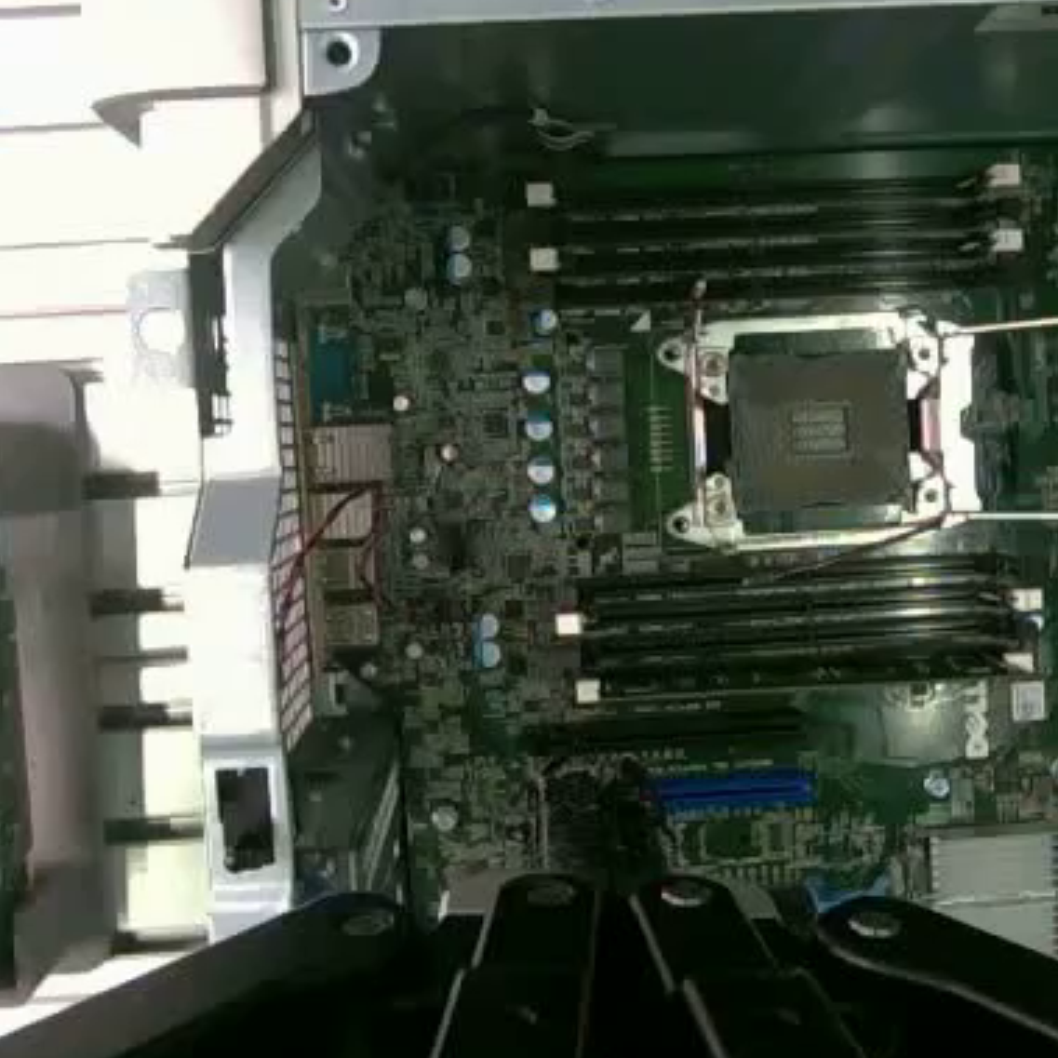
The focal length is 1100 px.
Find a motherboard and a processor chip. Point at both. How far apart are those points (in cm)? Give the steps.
Motherboard: pixel (769, 506), depth ≈ 36.1 cm
Processor chip: pixel (819, 422), depth ≈ 36.0 cm
Gap across the image ≈ 3.2 cm
Depth gap = 36.1 − 36.0 = 0.1 cm
Total distance = √(gap across the image² + depth gap²) = √(3.2² + 0.1²) = 3.2 cm
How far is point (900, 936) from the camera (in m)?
0.102
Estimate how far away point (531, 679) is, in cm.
36.1
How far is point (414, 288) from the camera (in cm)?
35.4
